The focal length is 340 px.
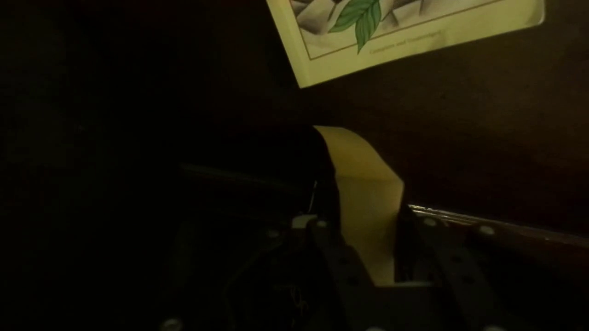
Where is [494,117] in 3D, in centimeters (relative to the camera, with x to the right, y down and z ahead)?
(13.9, -3.5, 23.8)

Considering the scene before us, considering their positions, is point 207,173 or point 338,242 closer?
point 338,242

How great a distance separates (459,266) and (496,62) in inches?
7.03

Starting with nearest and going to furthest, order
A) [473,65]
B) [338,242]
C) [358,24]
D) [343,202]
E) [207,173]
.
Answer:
[338,242] → [343,202] → [358,24] → [473,65] → [207,173]

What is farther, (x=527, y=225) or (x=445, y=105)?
(x=527, y=225)

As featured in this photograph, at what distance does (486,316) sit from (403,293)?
23mm

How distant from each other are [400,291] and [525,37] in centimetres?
20.0

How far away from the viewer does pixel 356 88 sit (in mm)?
229

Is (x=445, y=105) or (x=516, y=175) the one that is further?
(x=516, y=175)

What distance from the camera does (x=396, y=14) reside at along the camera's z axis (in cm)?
18.1

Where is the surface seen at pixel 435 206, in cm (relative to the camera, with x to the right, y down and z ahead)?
(11.3, 3.2, 27.7)

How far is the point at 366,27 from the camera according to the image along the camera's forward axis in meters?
0.186

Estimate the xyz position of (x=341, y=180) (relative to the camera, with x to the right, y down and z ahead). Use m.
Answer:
(0.020, 0.006, 0.149)

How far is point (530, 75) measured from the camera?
22.3cm

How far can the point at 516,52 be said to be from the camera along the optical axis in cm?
21.6

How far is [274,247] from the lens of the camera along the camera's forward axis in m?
0.114

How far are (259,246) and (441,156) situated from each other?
0.190m

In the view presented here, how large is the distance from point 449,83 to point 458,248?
0.516 ft

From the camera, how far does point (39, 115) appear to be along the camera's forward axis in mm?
155

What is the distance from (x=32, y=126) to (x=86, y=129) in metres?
0.029

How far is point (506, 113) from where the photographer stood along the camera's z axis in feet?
0.774

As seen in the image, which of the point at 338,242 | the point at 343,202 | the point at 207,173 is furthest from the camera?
the point at 207,173

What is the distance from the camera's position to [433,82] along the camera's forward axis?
0.227m
